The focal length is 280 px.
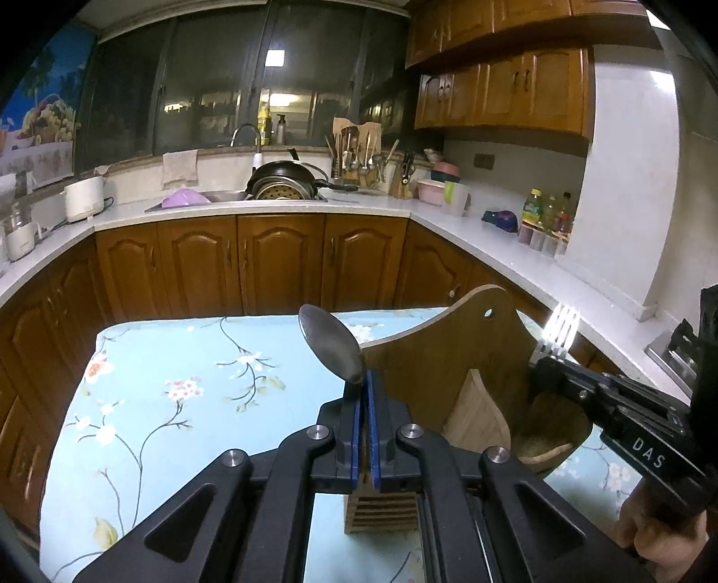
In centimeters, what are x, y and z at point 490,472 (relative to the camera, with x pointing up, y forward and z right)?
(-4.6, 6.1, 3.6)

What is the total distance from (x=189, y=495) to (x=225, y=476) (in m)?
0.012

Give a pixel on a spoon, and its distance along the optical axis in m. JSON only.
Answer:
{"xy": [330, 343], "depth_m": 0.105}

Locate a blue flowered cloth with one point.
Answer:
(179, 359)

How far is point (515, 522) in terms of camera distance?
4.2cm

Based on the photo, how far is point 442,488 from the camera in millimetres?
56

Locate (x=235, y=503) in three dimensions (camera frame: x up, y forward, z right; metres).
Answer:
(-0.048, 0.052, -0.030)

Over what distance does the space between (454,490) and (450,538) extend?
15mm

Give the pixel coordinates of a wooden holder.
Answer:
(453, 359)

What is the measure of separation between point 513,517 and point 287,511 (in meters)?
0.052

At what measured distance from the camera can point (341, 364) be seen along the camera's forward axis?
10.4 cm

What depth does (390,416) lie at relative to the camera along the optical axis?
0.089 meters

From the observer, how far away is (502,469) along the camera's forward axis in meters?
0.061

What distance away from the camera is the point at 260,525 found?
0.045m

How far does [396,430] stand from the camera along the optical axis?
0.082m

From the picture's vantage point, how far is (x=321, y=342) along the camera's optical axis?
0.342ft
